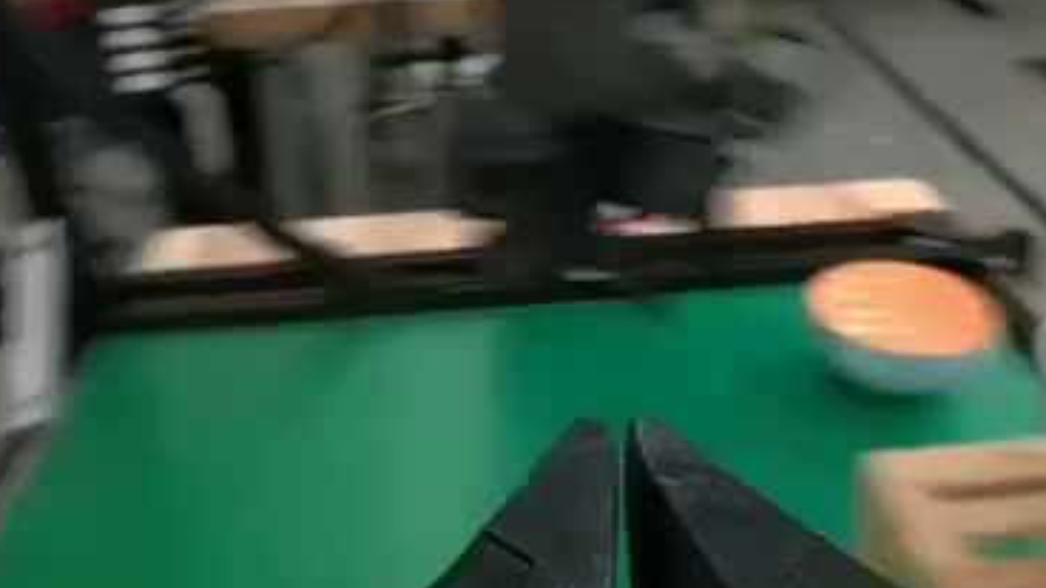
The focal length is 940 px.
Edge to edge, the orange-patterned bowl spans 124 mm.
